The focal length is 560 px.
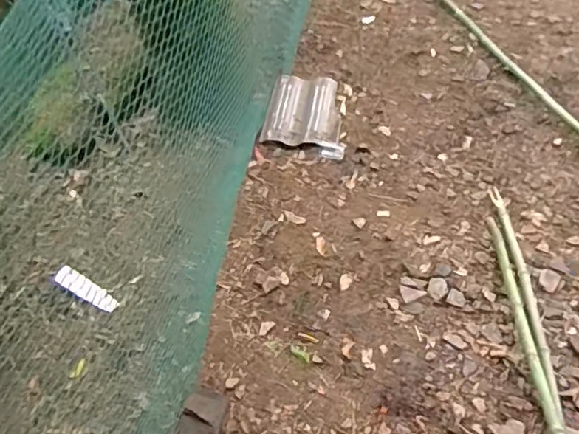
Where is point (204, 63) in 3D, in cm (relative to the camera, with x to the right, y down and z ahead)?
(-31.2, -56.3, 213.2)

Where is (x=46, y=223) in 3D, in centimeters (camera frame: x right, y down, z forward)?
(-84.0, 2.6, 194.1)

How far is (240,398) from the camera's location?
141.4cm

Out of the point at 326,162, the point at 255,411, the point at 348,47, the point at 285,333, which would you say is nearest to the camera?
the point at 255,411

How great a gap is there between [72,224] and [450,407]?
54.54 inches

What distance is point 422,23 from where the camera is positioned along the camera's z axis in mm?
2503

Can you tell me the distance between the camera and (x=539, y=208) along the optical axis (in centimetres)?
174.8

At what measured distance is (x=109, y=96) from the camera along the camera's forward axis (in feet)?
6.762

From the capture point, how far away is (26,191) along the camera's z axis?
2.060 meters

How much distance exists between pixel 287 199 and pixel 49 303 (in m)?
0.830

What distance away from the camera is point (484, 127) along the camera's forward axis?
2021mm

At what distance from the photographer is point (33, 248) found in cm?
183.4

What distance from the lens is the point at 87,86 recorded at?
208.3cm

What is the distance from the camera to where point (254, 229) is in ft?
6.104

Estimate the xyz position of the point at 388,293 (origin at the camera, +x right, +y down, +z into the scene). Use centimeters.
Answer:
(28.4, 22.1, 157.8)

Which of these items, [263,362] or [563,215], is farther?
[563,215]

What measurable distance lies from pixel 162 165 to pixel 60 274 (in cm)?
56.6

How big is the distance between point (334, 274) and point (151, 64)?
3.505ft

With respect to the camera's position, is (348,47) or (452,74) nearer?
(452,74)

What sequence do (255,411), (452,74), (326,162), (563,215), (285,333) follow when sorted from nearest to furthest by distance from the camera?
(255,411) < (285,333) < (563,215) < (326,162) < (452,74)

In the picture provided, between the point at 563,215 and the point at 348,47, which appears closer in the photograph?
the point at 563,215

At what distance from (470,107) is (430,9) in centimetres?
69.1

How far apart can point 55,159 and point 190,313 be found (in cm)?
95.8
